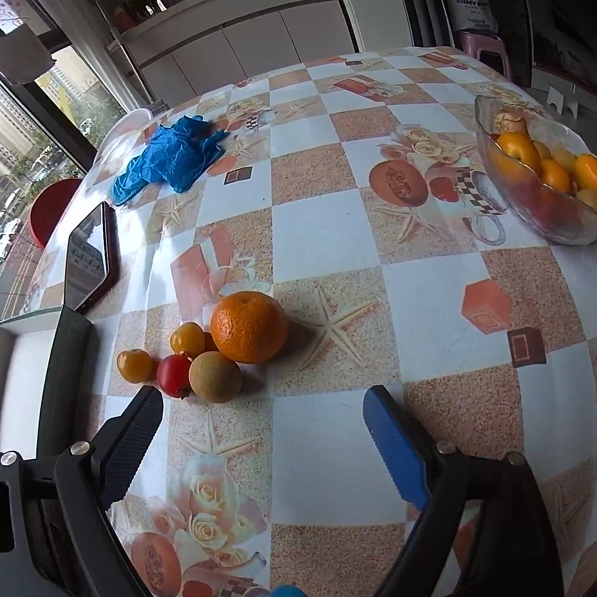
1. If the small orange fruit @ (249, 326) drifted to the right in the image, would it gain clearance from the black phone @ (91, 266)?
yes
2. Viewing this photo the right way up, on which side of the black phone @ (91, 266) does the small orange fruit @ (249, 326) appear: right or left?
right
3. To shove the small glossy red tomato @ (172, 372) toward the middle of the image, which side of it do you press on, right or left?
left
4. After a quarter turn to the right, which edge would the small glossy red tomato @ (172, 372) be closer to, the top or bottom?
top
